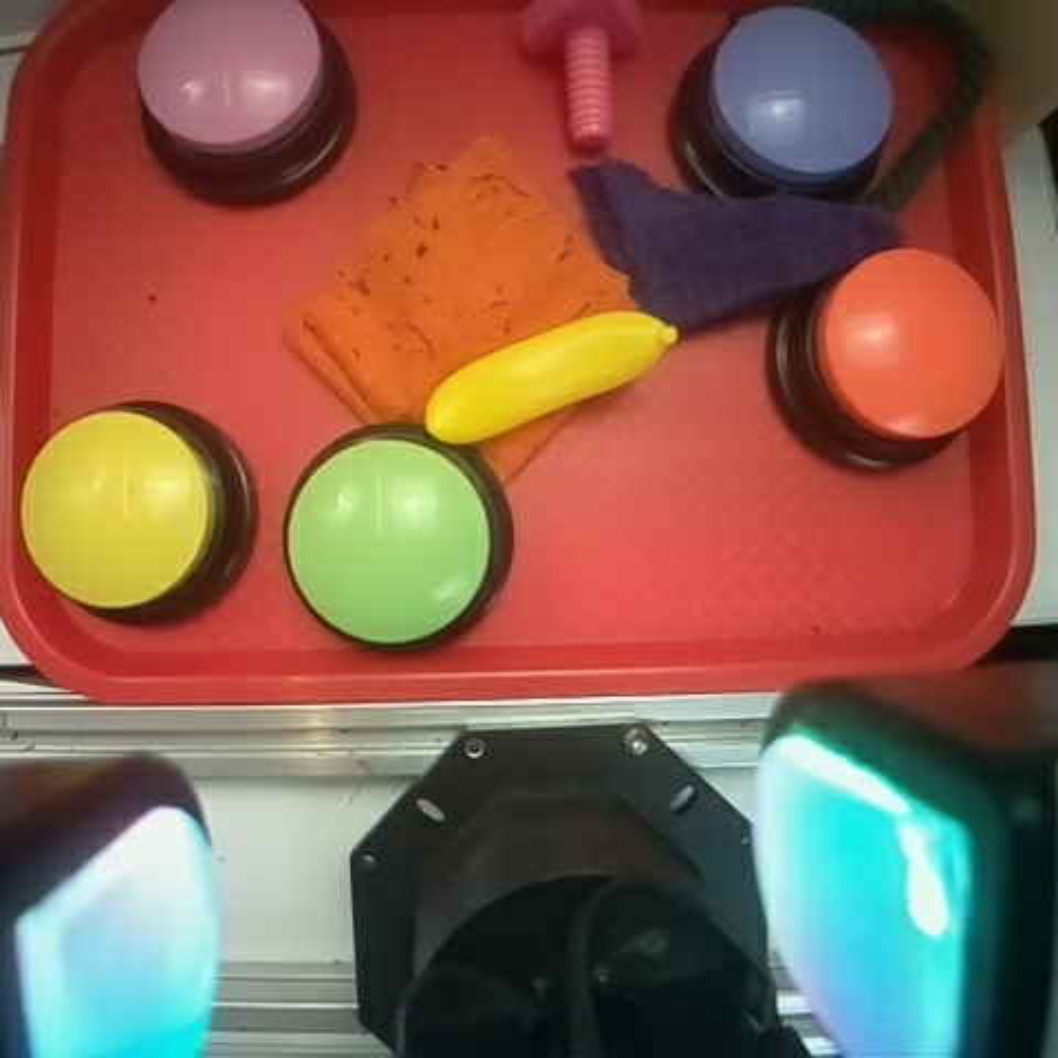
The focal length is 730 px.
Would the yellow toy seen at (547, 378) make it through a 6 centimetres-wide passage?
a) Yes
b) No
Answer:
a)
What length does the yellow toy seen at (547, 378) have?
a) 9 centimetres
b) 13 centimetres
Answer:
a)
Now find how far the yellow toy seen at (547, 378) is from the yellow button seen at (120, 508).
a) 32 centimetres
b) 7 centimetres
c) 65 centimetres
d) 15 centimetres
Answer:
d)
